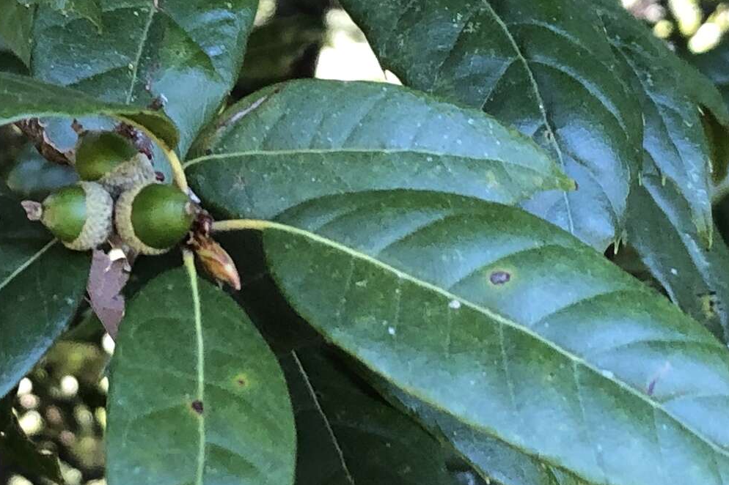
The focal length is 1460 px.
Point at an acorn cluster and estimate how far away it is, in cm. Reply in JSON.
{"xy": [116, 200], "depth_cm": 27.9}
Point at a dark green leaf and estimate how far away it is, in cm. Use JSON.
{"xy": [544, 350], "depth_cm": 24.1}
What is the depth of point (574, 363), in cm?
23.9
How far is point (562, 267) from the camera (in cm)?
24.9
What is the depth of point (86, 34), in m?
0.30
